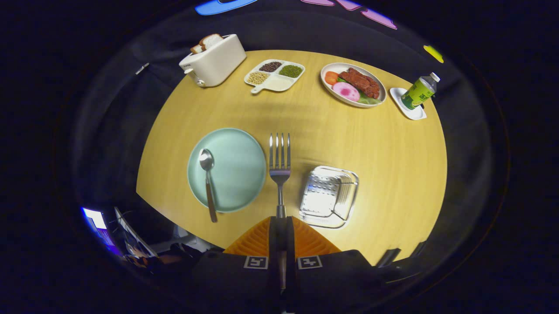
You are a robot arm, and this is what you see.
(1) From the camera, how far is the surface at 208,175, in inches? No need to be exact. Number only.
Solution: 13
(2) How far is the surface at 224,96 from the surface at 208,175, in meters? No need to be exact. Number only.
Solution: 0.28
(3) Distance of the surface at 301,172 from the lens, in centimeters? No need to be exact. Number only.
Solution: 30
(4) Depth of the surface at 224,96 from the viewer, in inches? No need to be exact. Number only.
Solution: 15
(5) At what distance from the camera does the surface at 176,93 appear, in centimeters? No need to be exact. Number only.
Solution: 43
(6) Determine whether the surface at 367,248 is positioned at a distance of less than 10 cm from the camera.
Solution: No
